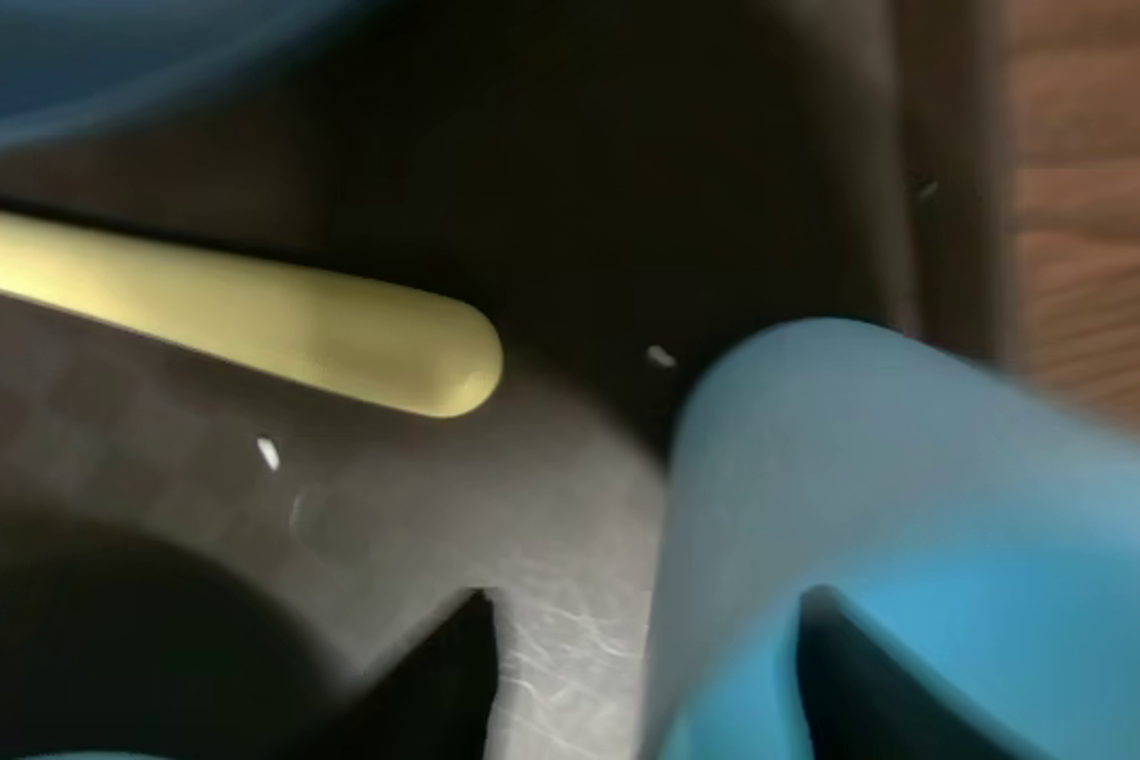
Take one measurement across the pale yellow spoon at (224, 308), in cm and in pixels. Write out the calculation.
Physical size ≈ 1.8 cm
Edge pixels: (213, 354), (238, 255)
Size in the image = √((238 - 213)² + (354 - 255)²) = 102 px
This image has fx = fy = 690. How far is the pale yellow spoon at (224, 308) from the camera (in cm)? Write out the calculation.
Depth = focal length × physical size / size in the image = 690 × 1.8 / 102 = 12.2 cm
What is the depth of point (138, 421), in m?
0.12
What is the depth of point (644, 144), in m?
0.13
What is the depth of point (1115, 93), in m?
0.16
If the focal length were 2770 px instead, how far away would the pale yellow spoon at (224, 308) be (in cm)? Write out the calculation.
Depth = focal length × physical size / size in the image = 2770 × 1.8 / 102 = 48.9 cm
